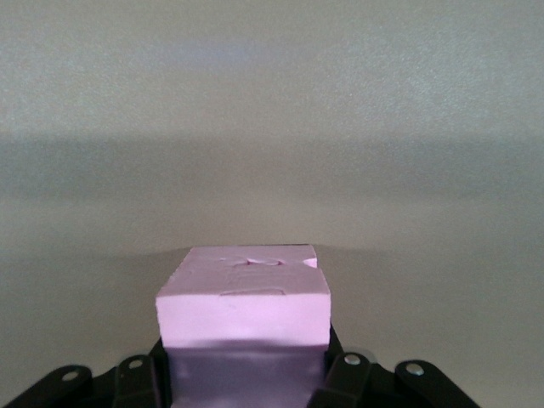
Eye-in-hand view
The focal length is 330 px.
1. Does the camera see the spot at column 435, row 160 from a shorter distance than the pink cube at column 246, row 313? Reply YES or NO.
NO
2. How far from the spot at column 426, row 116 is the pink cube at column 246, row 313? A rough figure will do. Reply in plain English.
The direct distance between the pink cube at column 246, row 313 and the spot at column 426, row 116 works out to 128 mm.
3. What's the depth to the spot at column 343, row 382? A rough figure will do. Reply in plain English.
The range from the camera to the spot at column 343, row 382 is 99 mm.
4. Estimate how far the spot at column 124, row 301 lies from the spot at column 343, row 382 in the physical scene. A rough figure will do. Reply in plain English.
The spot at column 343, row 382 and the spot at column 124, row 301 sit about 130 mm from each other.
5. What's the depth of the spot at column 114, row 285 in this frame? A rough figure will do. Reply in plain English.
The spot at column 114, row 285 appears at a camera distance of 177 mm.
6. Let me know the depth of the spot at column 325, row 230. A rough figure will do. Reply in plain English.
The spot at column 325, row 230 is at a depth of 174 mm.
7. Find the real distance, not the image one, between the spot at column 325, row 230 and the spot at column 240, row 117. A rough figure will do. Reply in plain English.
The spot at column 325, row 230 and the spot at column 240, row 117 sit about 72 mm from each other.
